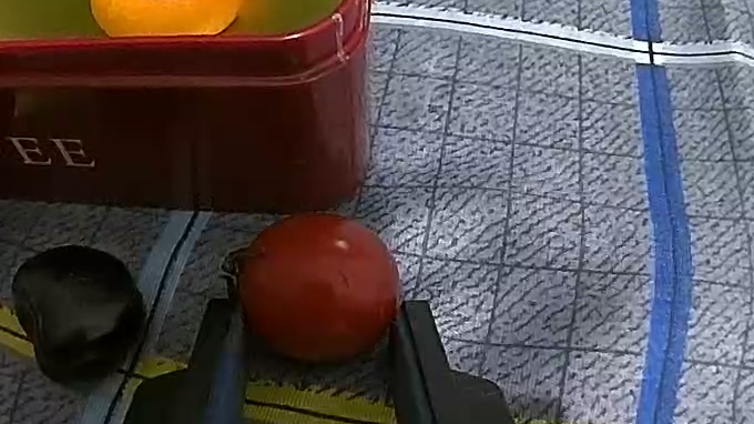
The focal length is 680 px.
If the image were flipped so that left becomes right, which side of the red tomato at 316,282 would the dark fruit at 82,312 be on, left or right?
right
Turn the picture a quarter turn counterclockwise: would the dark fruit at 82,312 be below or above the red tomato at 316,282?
below
